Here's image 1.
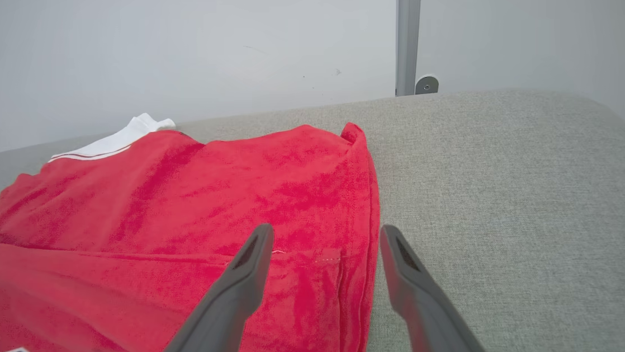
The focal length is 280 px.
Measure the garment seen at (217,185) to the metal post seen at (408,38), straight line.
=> approximately 42.3 cm
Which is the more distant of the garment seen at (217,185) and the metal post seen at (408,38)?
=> the metal post
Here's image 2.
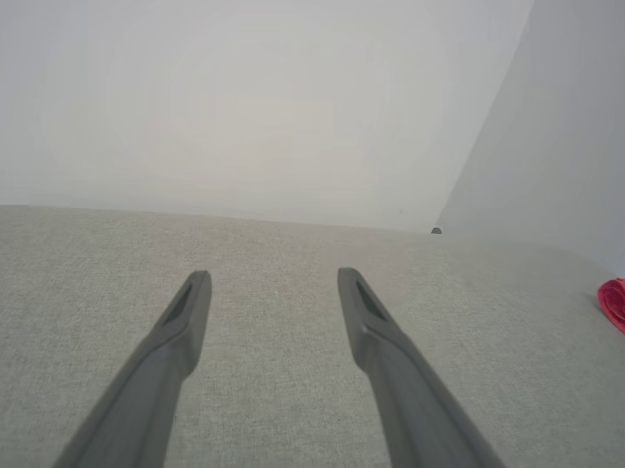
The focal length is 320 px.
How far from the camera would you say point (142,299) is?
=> approximately 26.2 cm
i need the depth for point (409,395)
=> approximately 6.6 cm
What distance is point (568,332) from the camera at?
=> approximately 36.2 cm
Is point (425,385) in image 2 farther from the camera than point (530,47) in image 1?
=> nope
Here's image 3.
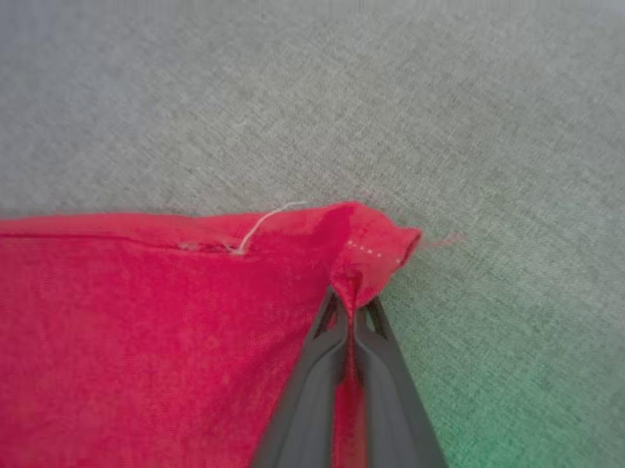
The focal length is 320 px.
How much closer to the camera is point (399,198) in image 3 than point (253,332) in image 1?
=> 5.0 cm
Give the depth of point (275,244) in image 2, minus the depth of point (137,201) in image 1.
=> 12.7 cm
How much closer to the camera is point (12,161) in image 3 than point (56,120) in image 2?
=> 34.2 cm
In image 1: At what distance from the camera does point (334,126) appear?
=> approximately 31.0 cm
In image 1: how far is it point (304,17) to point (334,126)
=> approximately 25.0 cm
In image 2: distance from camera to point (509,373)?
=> approximately 28.9 cm
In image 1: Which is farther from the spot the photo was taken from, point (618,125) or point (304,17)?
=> point (304,17)
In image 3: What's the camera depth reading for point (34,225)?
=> approximately 11.8 cm
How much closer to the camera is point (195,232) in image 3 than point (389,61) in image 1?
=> 37.9 cm
